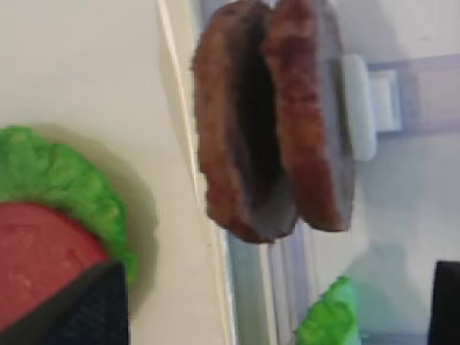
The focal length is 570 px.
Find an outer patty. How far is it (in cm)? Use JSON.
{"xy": [249, 199], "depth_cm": 18.3}
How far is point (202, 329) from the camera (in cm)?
28.5
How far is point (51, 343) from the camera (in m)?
0.09
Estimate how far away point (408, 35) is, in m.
0.24
